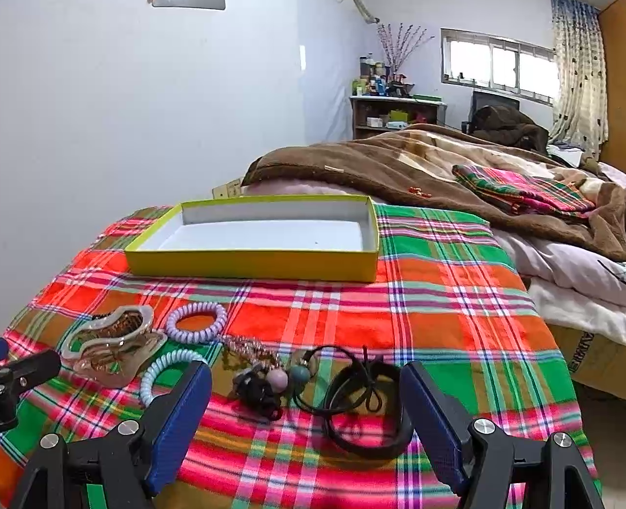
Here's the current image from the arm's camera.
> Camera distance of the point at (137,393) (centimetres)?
17.2 centimetres
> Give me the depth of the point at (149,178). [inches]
39.4 inches
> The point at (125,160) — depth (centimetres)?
89.1 centimetres
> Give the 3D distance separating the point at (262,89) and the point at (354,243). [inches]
55.1 inches
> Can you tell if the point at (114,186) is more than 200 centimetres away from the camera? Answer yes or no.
no
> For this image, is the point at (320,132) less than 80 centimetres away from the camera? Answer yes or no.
no
